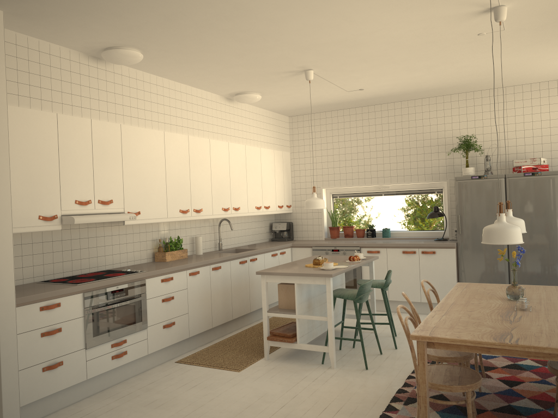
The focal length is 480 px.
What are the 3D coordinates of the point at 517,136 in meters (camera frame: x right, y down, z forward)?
(3.05, -0.88, 6.17)

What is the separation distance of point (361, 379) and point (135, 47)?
11.2 feet

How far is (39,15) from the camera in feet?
11.1

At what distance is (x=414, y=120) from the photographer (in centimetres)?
677

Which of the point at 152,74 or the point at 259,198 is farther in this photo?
the point at 259,198

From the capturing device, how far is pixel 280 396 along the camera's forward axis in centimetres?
378

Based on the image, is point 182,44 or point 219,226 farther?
point 219,226

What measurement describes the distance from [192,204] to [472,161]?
147 inches

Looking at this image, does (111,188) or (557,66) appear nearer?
(111,188)

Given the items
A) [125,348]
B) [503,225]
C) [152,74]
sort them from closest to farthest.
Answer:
1. [503,225]
2. [125,348]
3. [152,74]

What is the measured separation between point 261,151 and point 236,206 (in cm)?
105

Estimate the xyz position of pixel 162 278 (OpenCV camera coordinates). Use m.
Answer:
(-1.12, 0.70, 4.66)

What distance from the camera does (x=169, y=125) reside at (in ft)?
17.0

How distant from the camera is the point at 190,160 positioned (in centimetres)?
547

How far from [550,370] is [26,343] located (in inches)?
138

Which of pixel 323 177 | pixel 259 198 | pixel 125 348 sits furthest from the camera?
pixel 323 177

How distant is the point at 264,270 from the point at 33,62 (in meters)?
2.68

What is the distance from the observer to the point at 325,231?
7489 mm

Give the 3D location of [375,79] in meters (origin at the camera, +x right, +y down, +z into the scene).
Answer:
(1.12, -1.45, 5.57)

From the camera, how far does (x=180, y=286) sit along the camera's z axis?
4.89m

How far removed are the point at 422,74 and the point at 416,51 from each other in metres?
0.90

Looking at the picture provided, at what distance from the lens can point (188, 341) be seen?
506 centimetres

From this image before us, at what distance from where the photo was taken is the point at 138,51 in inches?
166
